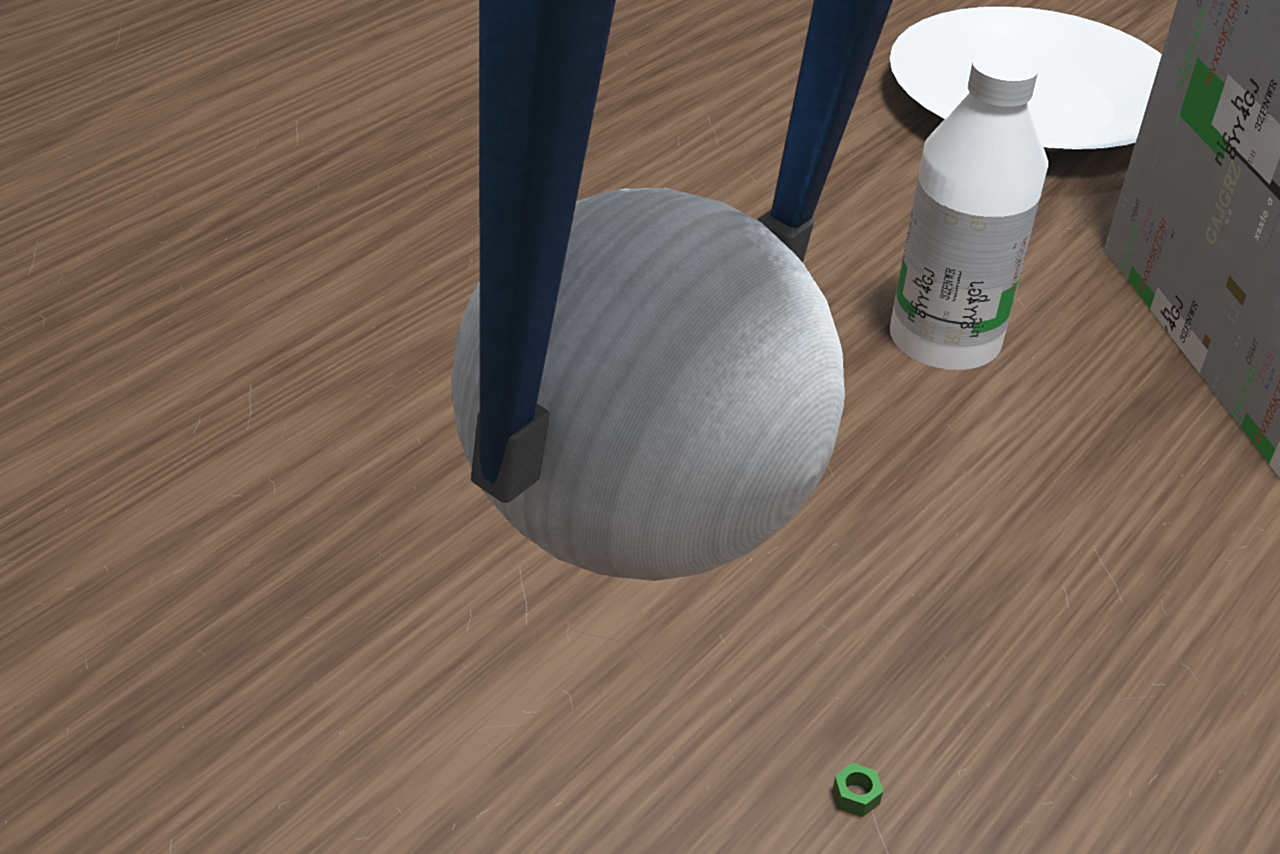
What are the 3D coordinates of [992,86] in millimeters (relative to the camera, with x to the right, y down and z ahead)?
(159, -154, 667)

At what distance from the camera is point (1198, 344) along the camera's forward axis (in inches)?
29.80

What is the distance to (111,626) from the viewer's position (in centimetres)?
60.6

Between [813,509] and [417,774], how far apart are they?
0.724 ft

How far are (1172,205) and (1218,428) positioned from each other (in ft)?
0.401

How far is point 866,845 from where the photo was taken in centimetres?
54.2

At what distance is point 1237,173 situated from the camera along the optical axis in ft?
2.324

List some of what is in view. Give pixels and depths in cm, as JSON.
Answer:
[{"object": "plate", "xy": [1069, 55], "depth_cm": 100.1}, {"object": "ball", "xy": [672, 389], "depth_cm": 22.1}]

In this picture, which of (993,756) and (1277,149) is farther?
(1277,149)

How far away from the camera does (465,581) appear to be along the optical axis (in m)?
0.633

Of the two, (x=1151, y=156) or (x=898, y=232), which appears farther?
(x=898, y=232)

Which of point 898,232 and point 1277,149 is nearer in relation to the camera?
point 1277,149

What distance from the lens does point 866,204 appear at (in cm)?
86.9

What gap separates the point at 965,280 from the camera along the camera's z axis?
0.718 m

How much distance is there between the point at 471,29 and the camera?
39.99 inches

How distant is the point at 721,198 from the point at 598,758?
0.403 m

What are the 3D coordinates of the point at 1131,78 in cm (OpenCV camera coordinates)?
(32.3, -22.9, 97.3)

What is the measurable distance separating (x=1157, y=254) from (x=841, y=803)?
386 millimetres
